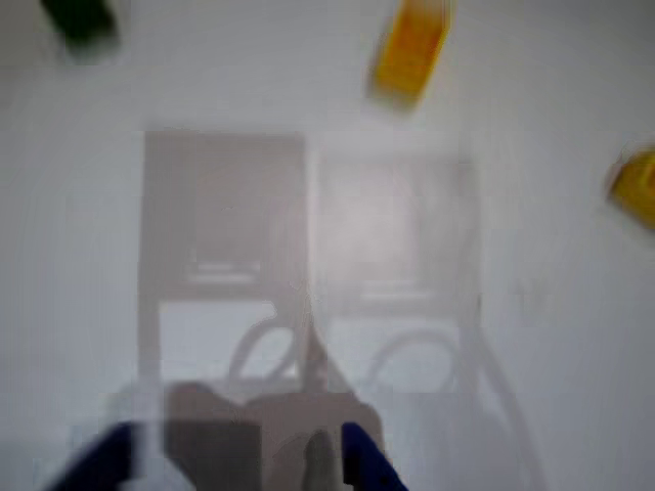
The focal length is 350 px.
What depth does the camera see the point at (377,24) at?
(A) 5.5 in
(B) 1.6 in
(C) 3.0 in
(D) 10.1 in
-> (A)
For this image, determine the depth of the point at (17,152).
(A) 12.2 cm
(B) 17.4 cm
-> (A)
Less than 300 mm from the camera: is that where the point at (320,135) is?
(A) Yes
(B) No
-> (A)
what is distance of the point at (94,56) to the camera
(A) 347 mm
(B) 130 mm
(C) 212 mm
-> (B)
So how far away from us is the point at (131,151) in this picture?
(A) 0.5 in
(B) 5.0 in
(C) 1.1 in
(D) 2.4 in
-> (B)
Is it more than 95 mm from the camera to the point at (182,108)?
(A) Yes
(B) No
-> (A)
